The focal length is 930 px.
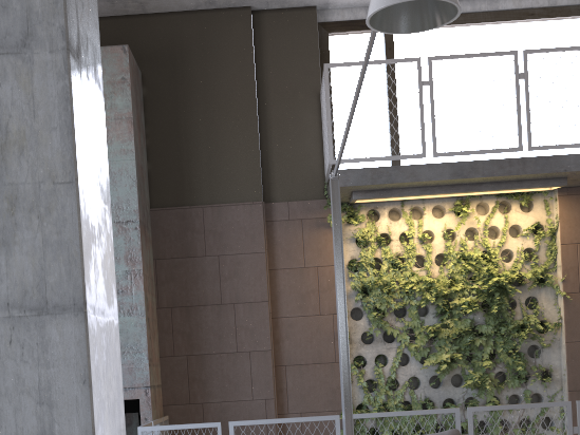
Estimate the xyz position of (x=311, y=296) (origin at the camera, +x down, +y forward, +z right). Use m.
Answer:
(0.81, 9.65, 0.22)

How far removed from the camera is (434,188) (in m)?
9.24

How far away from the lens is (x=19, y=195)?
2.62 meters

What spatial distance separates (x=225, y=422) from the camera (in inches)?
367

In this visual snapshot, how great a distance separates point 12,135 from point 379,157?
6.57 meters

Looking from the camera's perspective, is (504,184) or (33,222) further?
(504,184)

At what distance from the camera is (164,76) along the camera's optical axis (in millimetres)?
9895

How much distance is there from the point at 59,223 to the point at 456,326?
755cm

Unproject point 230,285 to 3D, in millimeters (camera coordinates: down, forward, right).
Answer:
(695, 9542, -606)

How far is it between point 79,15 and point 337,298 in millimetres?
3836

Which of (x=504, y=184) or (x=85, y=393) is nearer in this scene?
(x=85, y=393)

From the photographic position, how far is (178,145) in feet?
32.1

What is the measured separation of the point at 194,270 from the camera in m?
9.57

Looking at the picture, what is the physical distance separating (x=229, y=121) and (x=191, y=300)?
6.11ft

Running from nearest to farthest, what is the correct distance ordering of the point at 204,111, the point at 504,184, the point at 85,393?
the point at 85,393, the point at 504,184, the point at 204,111

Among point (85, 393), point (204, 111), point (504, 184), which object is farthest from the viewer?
point (204, 111)

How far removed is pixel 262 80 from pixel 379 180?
6.11 feet

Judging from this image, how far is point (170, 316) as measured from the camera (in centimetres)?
949

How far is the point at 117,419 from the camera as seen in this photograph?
9.42ft

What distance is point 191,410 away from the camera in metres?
9.33

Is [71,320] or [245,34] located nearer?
[71,320]

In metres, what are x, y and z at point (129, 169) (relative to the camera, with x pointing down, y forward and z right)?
(-0.44, 8.92, -1.51)

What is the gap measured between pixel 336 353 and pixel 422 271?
1250 mm
